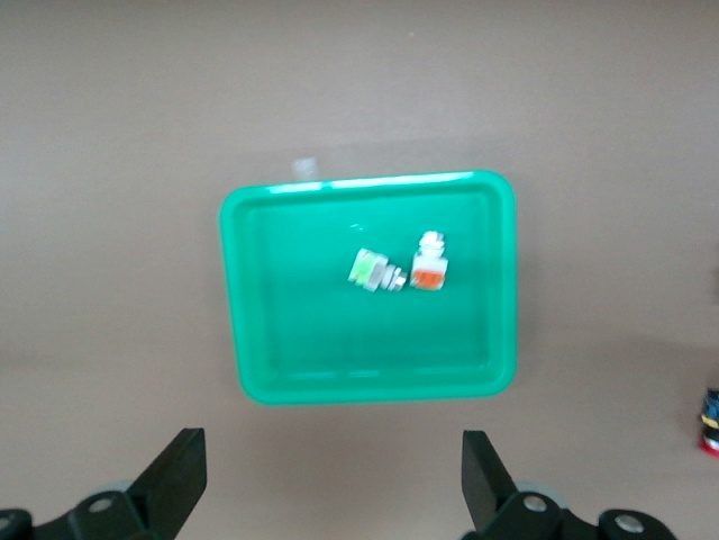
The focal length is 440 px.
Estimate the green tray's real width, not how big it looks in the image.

327 millimeters

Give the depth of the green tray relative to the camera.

543 millimeters

